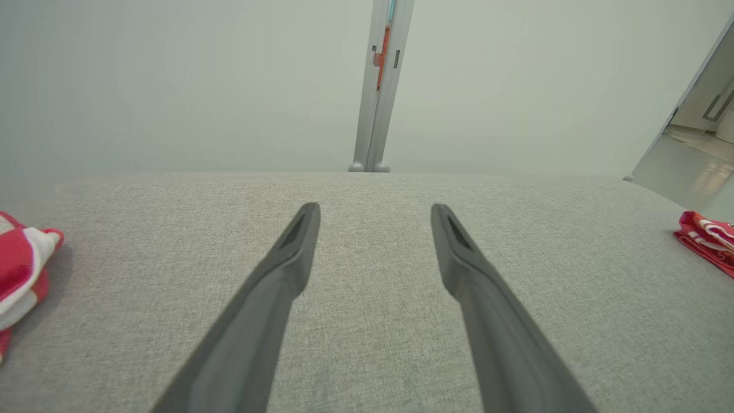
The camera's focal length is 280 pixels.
1. What is the depth value of pixel column 558, row 187? Roughly is fine.
Somewhere near 43 cm.
2. Quick one: depth of the grey post at column 378, row 86? Roughly is fine.
61 cm, roughly.
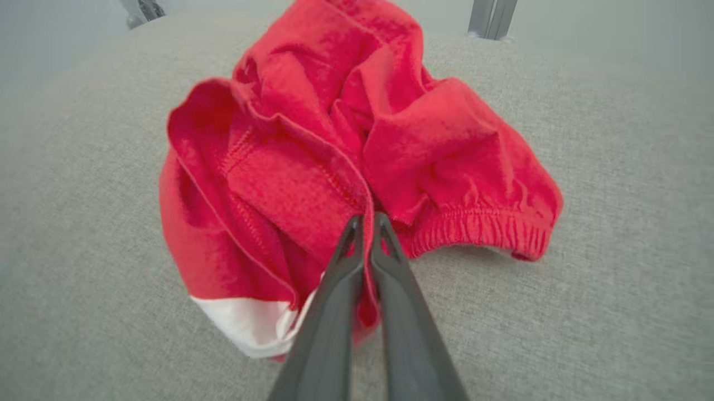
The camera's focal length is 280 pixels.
3. What is the depth value of the garment at column 312, row 139? Roughly is fine.
Somewhere near 11 cm.
4. Quick one: depth of pixel column 425, row 203? Roughly is fine.
14 cm, roughly.
